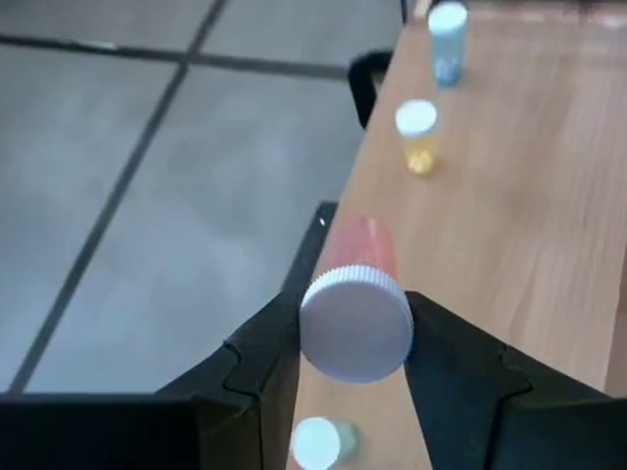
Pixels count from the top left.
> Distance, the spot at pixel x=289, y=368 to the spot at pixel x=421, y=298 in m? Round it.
about 0.04 m
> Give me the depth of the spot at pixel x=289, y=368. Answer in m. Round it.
about 0.08 m
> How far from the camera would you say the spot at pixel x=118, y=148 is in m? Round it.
about 1.89 m
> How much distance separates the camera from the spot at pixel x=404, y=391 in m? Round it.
about 0.27 m
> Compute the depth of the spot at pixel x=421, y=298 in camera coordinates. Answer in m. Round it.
about 0.10 m
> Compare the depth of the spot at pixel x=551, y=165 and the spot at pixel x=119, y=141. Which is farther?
the spot at pixel x=119, y=141
